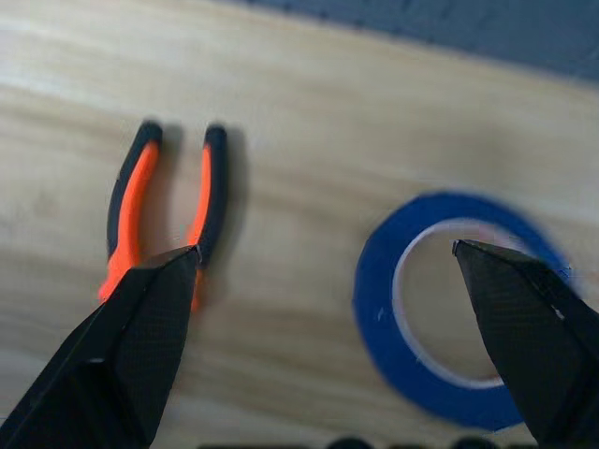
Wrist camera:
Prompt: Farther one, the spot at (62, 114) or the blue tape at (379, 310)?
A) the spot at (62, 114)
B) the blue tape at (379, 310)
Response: A

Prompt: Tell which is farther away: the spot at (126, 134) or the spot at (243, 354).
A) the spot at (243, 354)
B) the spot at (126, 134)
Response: B

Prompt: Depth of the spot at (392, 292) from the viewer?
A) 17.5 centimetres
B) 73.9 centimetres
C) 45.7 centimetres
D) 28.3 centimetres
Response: A

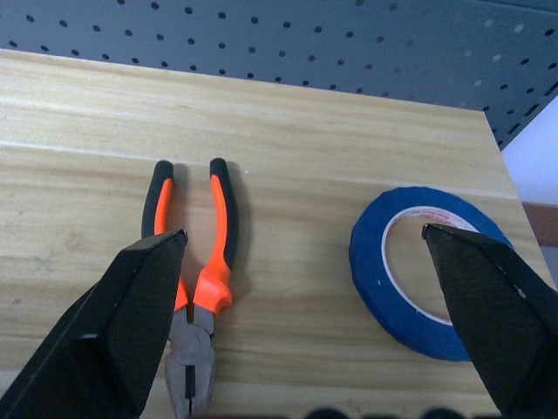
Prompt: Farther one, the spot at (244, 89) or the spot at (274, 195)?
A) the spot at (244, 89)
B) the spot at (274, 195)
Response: A

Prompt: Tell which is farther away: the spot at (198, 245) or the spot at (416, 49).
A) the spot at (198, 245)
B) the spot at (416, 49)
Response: B

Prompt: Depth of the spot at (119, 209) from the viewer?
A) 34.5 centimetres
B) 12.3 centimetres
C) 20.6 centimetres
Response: C

